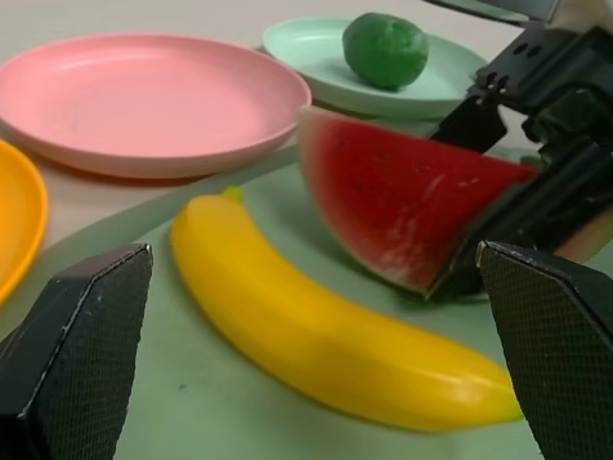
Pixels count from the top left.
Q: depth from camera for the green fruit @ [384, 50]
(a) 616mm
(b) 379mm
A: b
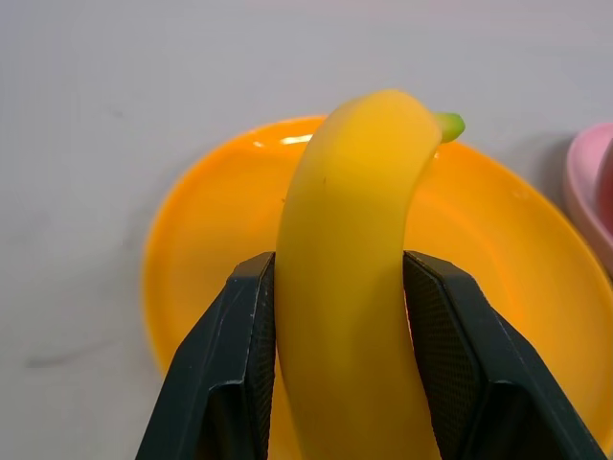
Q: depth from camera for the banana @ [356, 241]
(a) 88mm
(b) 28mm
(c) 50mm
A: a
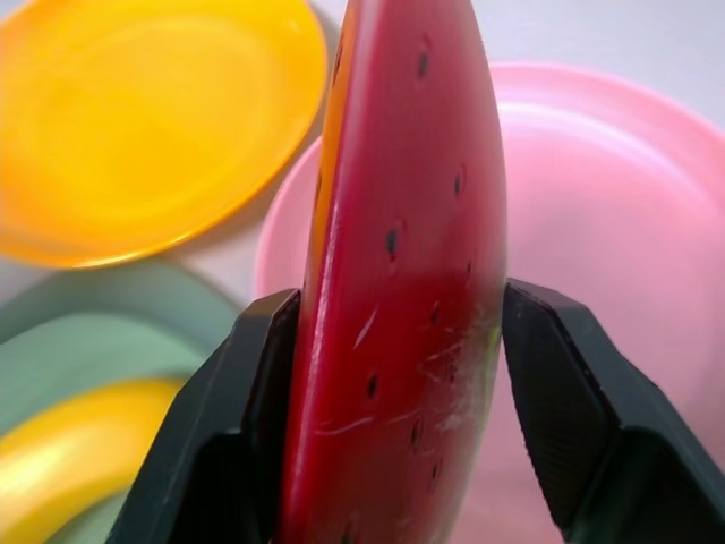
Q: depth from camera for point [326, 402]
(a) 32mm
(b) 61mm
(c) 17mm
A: b
